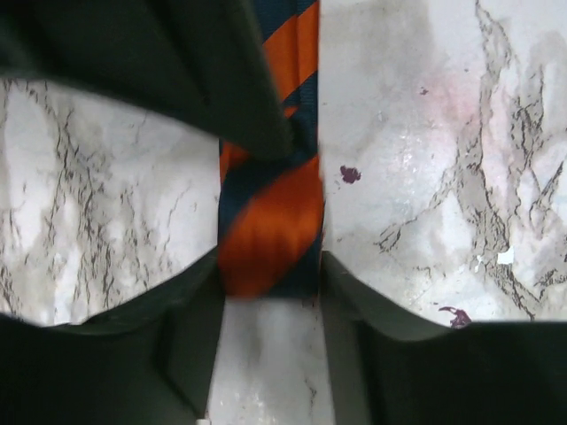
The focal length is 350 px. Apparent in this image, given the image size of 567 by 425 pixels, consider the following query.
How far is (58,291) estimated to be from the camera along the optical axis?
0.524ft

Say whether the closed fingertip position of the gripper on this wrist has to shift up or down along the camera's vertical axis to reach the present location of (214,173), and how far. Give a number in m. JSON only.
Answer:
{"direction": "up", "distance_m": 0.038}

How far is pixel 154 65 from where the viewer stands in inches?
4.07

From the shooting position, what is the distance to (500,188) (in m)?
0.151

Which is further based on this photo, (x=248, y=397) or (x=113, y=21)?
(x=248, y=397)

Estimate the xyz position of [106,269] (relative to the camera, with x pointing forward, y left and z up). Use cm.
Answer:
(15.9, 8.3, -2.4)

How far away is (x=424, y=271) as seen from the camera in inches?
5.95

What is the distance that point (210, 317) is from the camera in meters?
0.106

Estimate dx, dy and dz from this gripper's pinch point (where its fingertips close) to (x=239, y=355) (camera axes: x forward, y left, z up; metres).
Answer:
(0.005, 0.014, -0.043)

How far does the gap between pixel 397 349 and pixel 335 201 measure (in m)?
0.114

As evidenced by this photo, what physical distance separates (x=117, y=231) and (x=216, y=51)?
98 millimetres

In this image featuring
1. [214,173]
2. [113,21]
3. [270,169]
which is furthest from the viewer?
[214,173]

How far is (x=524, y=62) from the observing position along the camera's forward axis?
0.500 ft

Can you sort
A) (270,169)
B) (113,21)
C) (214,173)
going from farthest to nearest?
(214,173) → (270,169) → (113,21)

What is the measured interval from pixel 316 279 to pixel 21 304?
14.0 cm

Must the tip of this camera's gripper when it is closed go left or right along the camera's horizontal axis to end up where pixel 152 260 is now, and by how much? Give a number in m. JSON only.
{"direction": "left", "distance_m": 0.054}

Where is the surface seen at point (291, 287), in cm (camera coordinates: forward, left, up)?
(12.8, -0.2, -2.6)

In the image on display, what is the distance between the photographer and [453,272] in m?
0.150

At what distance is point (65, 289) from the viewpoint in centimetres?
16.0

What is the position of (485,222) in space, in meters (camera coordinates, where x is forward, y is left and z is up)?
(0.150, -0.087, -0.003)

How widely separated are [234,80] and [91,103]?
0.304 ft

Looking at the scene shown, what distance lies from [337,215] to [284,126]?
49mm

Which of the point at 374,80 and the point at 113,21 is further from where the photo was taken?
the point at 374,80

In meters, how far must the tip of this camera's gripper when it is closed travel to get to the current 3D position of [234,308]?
0.028

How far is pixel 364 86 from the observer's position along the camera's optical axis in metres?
0.156

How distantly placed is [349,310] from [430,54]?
0.423 ft
